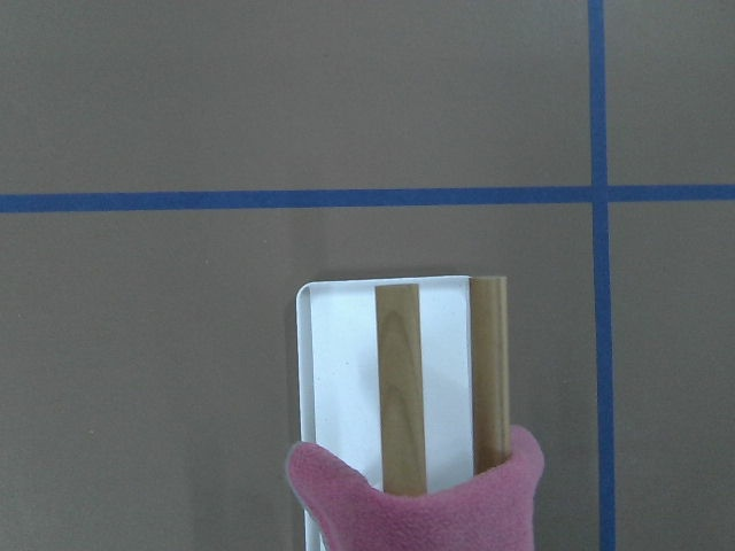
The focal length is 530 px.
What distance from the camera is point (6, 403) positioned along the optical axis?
0.945 ft

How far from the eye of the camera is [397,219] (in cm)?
31.1

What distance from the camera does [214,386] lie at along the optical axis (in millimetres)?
300

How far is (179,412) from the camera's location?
0.298 metres

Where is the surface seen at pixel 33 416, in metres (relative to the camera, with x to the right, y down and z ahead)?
(-0.182, 0.075, 0.290)

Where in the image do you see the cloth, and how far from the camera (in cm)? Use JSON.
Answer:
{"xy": [414, 511], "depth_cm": 17.3}

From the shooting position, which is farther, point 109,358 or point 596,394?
point 596,394

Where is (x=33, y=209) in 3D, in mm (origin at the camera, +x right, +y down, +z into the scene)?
(-181, -38, 289)

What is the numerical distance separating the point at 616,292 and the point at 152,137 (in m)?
0.286

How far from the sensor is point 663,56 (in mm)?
328

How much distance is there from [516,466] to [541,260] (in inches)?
6.01

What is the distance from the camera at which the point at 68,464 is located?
29.2 centimetres

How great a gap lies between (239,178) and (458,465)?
209mm

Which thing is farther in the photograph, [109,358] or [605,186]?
[605,186]

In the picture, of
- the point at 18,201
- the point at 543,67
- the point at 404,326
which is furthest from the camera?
the point at 543,67

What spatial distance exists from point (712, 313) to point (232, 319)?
0.962ft

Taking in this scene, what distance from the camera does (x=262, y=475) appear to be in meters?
0.303

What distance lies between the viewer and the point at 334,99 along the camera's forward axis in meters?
0.306
